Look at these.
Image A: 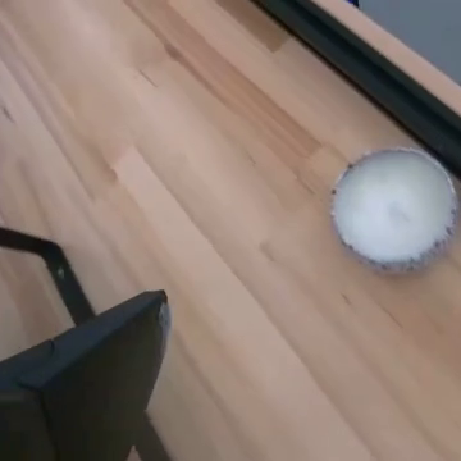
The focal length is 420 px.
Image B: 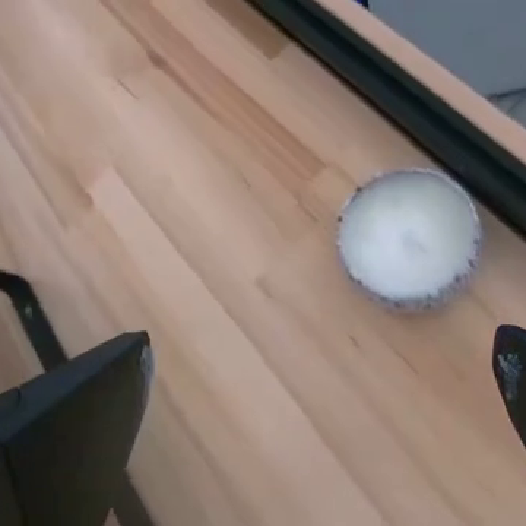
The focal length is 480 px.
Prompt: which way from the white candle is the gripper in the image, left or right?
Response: Left.

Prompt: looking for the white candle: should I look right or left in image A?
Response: Right.

